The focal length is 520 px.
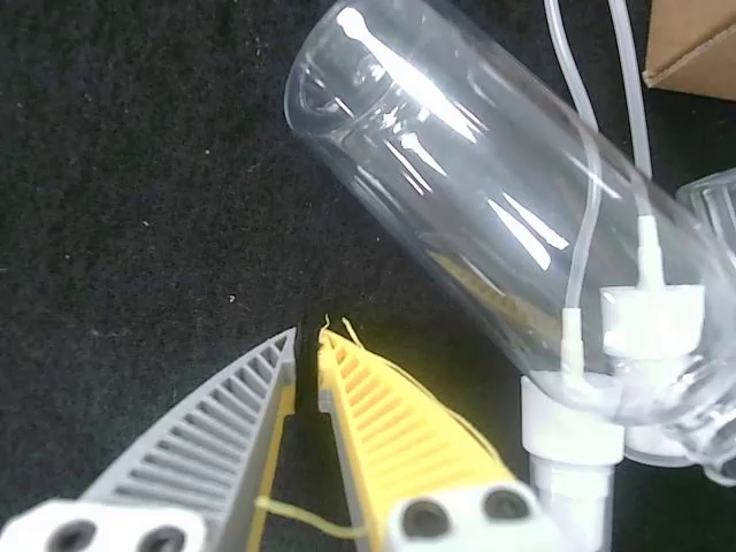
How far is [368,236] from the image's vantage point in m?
0.153

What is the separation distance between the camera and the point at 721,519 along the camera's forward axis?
0.506 ft

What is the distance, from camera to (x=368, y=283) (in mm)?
153

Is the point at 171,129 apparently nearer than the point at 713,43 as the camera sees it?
No

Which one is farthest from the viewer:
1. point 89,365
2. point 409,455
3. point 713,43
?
point 89,365

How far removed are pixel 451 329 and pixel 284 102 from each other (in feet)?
0.271

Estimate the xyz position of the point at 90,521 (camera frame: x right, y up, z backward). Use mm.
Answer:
(-36, -35, -72)

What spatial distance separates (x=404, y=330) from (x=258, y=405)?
0.059m

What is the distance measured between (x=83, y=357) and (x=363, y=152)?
0.099 m

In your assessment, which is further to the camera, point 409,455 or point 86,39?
point 86,39

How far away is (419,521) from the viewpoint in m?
0.077

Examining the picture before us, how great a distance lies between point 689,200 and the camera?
0.468ft

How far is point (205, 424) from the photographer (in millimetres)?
98

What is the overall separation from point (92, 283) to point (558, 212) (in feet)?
0.426

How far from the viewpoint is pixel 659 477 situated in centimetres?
15.4

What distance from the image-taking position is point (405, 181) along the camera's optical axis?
138 millimetres

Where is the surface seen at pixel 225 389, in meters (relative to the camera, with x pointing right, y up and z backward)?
(-0.027, -0.025, -0.110)
